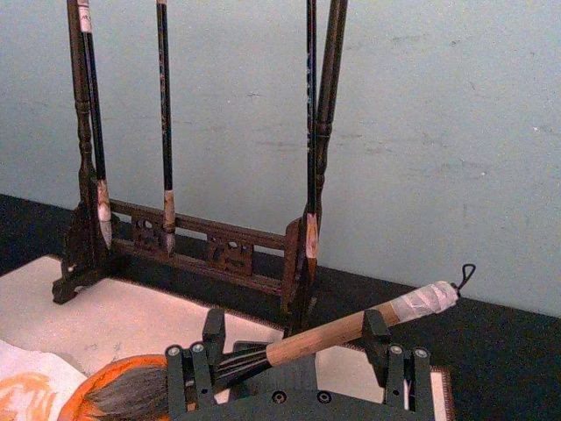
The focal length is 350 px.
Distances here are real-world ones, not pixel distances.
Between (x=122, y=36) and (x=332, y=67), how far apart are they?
383mm

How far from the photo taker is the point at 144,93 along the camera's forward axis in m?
0.504

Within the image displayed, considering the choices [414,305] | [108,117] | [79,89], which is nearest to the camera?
[414,305]

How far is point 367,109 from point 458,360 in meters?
0.279

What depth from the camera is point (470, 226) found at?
40.3 centimetres

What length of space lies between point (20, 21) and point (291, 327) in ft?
2.065

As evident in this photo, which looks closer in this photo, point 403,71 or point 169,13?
point 403,71

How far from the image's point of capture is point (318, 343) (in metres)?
0.203

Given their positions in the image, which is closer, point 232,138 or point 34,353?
point 34,353

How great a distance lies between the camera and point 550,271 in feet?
1.273

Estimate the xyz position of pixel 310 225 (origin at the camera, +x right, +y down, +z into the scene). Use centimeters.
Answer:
(2.6, 1.2, 27.9)

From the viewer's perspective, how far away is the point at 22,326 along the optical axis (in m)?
0.337

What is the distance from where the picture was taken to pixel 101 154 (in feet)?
1.135

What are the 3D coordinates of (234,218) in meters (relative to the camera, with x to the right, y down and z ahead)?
(-0.066, 0.012, 0.516)

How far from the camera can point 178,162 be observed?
522 millimetres

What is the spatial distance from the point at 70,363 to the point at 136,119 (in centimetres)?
35.5

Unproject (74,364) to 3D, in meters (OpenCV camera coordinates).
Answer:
(-0.178, 0.134, 0.299)

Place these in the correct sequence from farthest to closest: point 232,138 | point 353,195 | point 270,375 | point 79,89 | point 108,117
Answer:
point 108,117 → point 232,138 → point 353,195 → point 79,89 → point 270,375

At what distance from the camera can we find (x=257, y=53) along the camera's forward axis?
1.402 feet

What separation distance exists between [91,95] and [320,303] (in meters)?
0.322

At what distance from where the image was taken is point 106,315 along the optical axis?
359 millimetres

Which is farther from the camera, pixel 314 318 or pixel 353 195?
pixel 353 195

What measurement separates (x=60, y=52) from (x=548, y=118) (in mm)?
660
